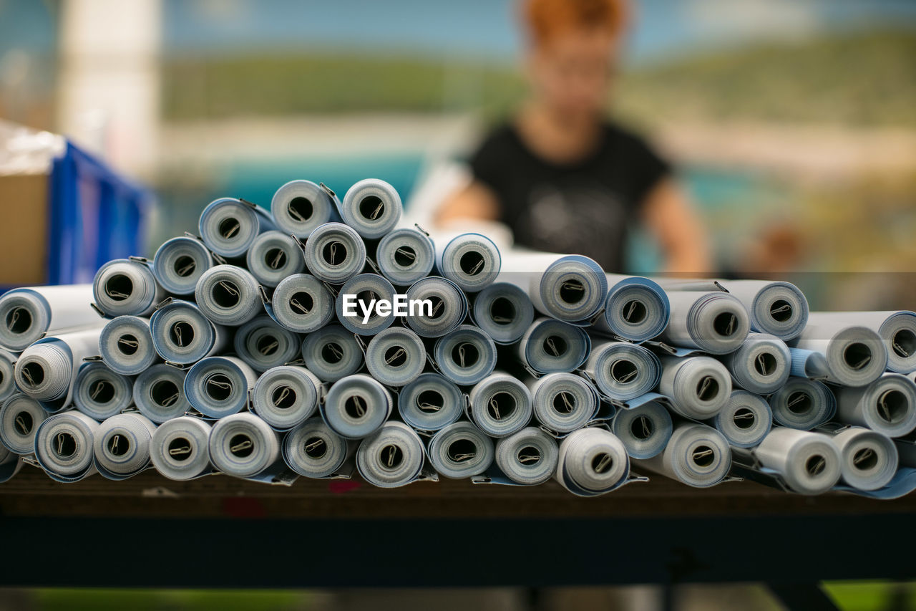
So how far away from us is pixel (371, 325) in this picture? (Unit: inches)
Answer:
26.9 inches
Estimate how far from the lens pixel (223, 502) is. (Unit: inches)
Answer:
29.2 inches
the depth at the rolled fabric bolt at (693, 456)? (Unit: inches)
Answer:
27.0 inches
Please give distance of the rolled fabric bolt at (693, 456) from pixel (223, 502). (Unit: inches)
Answer:
18.0 inches
Is pixel (356, 269) more than 40 inches from where the picture was taken? Reply YES or NO.
Answer:
NO
Roughly how far is pixel (356, 269) from pixel (172, 319) in the actual scene? (Unit: inches)
Answer:
7.1 inches
